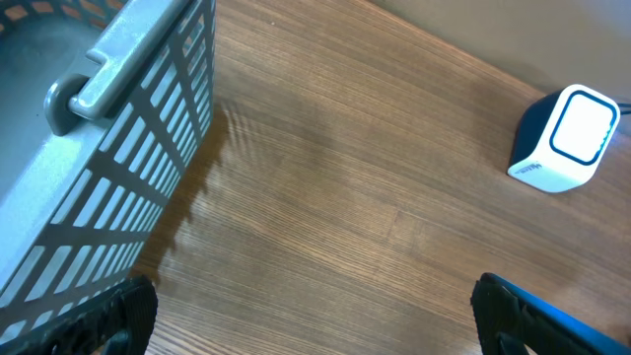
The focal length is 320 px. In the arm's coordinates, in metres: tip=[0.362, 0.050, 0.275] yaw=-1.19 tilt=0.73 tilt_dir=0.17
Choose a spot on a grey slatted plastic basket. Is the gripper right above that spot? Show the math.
Grey slatted plastic basket: at (84, 149)
Spot straight below the gripper: (269, 268)
Gap right in the image ≈ -0.077 m
Gap up in the image ≈ 0.045 m
Image right, in the arm's axes = (cos(yaw), sin(yaw)) = (cos(-1.19), sin(-1.19)) = (0.372, -0.928)
Image up, in the arm's axes = (-sin(yaw), cos(yaw)) = (0.928, 0.372)
Move = gap right * image right + gap up * image up = -0.077 * (0.372, -0.928) + 0.045 * (0.928, 0.372) = (0.013, 0.088) m
Target = tip + move = (0.362, 0.050) + (0.013, 0.088) = (0.375, 0.138) m
Distance to move = sqrt(0.013^2 + 0.088^2) = 0.089 m
Lined up (within 0.02 m)? 0.089 >= 0.02, so no
